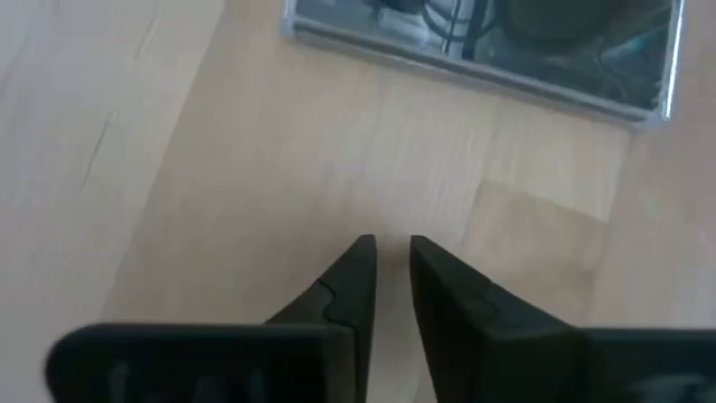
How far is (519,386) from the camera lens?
47 millimetres

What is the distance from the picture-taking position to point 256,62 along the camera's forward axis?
0.11m

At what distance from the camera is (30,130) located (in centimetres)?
9.7

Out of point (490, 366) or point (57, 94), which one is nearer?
point (490, 366)

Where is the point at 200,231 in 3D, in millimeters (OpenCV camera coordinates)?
(-43, 9, 100)

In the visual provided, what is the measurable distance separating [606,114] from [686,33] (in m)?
0.04

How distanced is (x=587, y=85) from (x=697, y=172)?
4.9cm

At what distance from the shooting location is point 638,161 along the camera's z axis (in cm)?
12.0

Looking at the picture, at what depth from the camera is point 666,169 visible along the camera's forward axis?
0.12 meters

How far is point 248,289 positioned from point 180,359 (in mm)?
68

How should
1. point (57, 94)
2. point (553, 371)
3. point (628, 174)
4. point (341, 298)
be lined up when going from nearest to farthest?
point (553, 371) → point (341, 298) → point (57, 94) → point (628, 174)

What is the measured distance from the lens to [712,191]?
122mm

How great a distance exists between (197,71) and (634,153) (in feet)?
0.46

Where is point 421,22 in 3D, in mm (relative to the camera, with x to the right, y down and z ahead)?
(21, -56, 113)

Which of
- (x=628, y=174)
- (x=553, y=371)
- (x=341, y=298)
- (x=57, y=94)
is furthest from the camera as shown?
(x=628, y=174)

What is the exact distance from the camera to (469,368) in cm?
6.3

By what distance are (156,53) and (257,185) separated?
48mm

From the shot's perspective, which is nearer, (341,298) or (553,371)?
(553,371)

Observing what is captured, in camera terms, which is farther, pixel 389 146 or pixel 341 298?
pixel 389 146

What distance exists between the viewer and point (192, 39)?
104 millimetres

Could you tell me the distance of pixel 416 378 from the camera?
0.10 m

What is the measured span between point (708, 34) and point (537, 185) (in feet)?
0.28

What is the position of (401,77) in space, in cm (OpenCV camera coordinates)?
(1.4, -3.8, 11.2)
